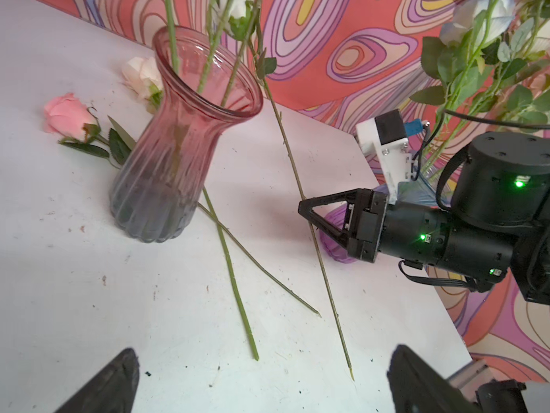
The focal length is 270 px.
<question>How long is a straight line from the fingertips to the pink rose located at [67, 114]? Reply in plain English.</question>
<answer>About 375 millimetres from the pink rose located at [67, 114].</answer>
